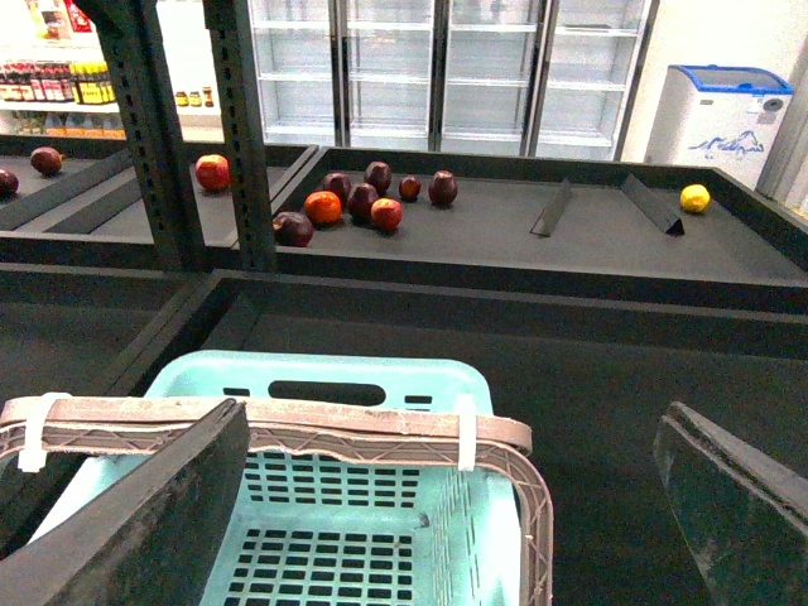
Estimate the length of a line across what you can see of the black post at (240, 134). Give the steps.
Actual size ≈ 5.2 cm
Endpoints: (225, 137), (261, 132)
Apparent size = √((261 - 225)² + (137 - 132)²) = 36 px
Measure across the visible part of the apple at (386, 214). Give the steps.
Actual size ≈ 7.3 cm
Endpoints: (386, 198), (386, 230)
Apparent size = 230 - 198 = 32 px
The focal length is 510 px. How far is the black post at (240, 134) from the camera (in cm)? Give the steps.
Depth = focal length × actual size / apparent size = 510 × 5.2 / 36 = 73.7 cm
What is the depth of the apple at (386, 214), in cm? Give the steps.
Depth = focal length × actual size / apparent size = 510 × 7.3 / 32 = 116.3 cm
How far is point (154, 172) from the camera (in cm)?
77.2
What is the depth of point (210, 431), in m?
0.087
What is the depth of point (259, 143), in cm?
75.5
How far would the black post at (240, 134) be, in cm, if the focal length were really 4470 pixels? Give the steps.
Depth = focal length × actual size / apparent size = 4470 × 5.2 / 36 = 645.7 cm
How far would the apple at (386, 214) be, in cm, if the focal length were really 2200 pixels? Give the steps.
Depth = focal length × actual size / apparent size = 2200 × 7.3 / 32 = 501.9 cm
